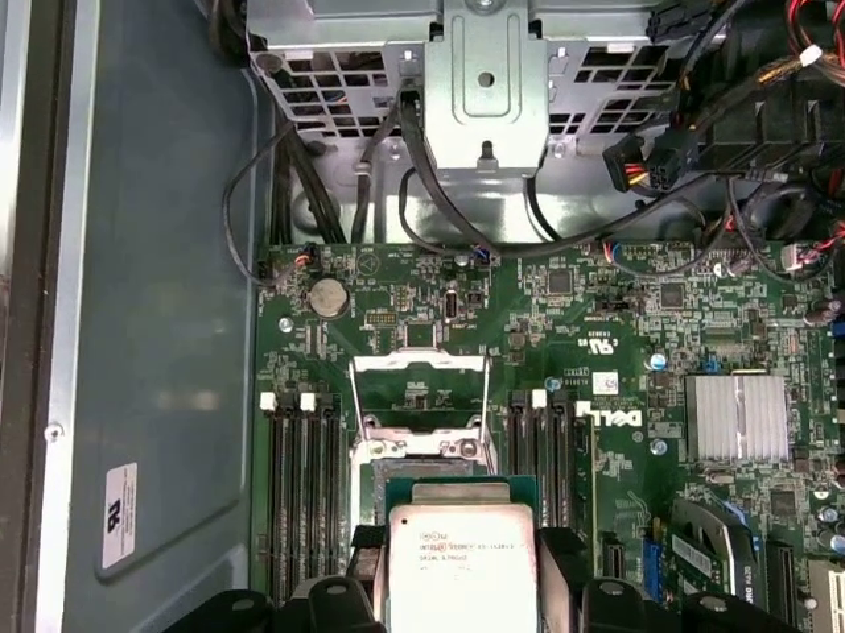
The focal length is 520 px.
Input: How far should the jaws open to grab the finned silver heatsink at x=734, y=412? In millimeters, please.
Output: roughly 46 millimeters
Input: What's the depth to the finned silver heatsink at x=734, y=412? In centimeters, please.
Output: roughly 25.6 centimeters
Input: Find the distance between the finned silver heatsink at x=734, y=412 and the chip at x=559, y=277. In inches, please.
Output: roughly 4.3 inches
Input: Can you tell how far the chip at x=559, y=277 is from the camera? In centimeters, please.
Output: roughly 27.7 centimeters
